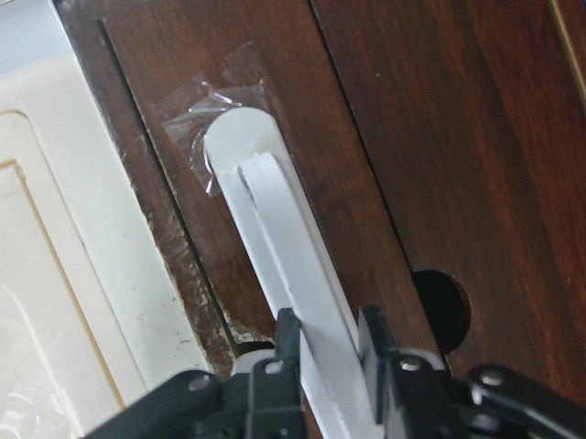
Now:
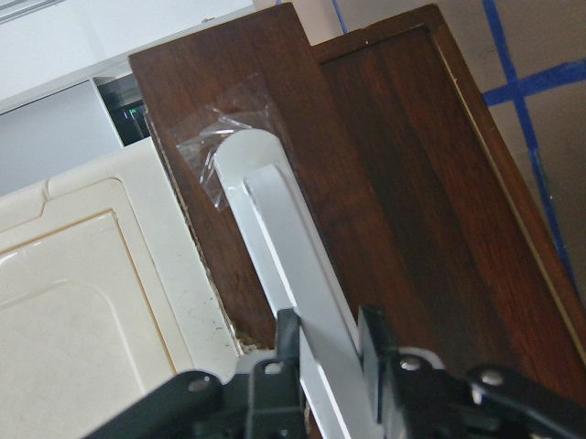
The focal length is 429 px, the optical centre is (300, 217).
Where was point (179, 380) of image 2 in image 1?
on the gripper
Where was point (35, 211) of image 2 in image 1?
out of view
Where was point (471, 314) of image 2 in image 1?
[536, 323]
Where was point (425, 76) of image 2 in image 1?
out of view
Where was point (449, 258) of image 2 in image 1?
[513, 246]
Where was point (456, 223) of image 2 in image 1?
[528, 197]
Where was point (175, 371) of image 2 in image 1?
[121, 400]
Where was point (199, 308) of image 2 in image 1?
[155, 313]
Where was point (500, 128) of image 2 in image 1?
out of view
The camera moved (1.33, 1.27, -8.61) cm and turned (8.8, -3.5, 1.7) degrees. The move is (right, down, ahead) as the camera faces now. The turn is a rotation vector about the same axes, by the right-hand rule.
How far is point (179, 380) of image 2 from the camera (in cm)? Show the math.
In image 1: it moves with the camera, so can't triangulate
Depth: about 10.5 cm
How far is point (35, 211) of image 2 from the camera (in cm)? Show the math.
In image 1: out of view, so can't triangulate
Depth: about 25.6 cm
